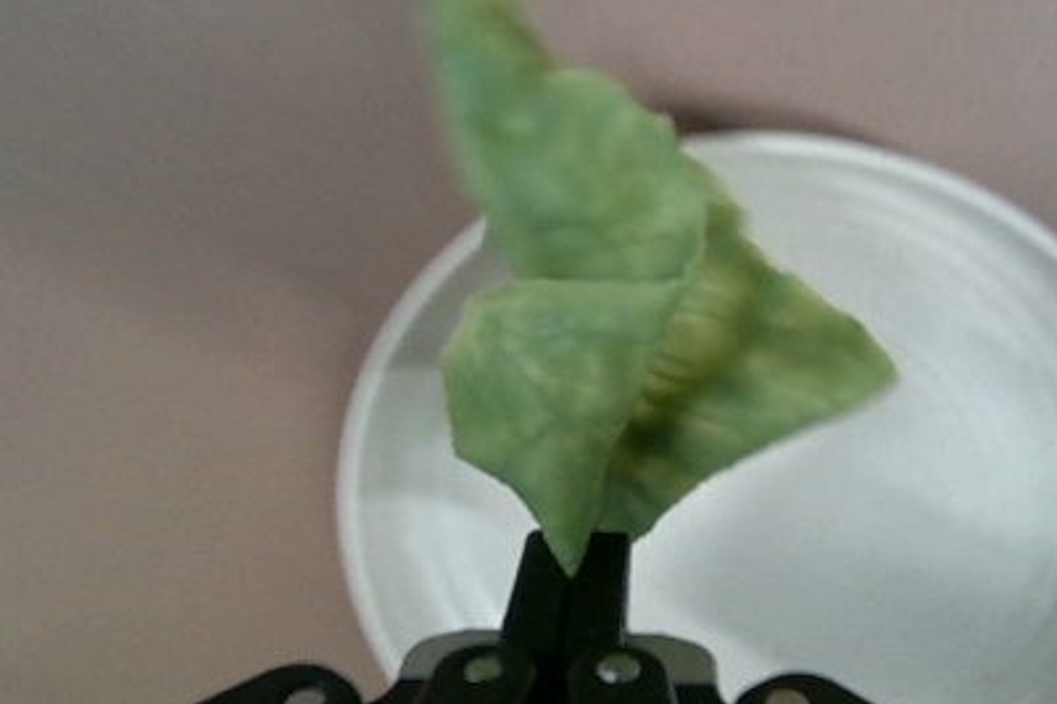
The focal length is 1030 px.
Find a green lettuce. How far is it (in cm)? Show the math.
Location: (647, 352)
Edge pixels: (446, 393), (692, 158)
Size in the image = √((692 - 446)² + (393 - 158)²) = 340 px
Real size ≈ 4.8 cm
Distance from the camera = focal length · real size / size in the image = 1030 · 4.8 / 340 = 14.5 cm
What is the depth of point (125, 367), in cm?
27.4
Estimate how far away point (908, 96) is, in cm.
22.7
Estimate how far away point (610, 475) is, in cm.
15.1
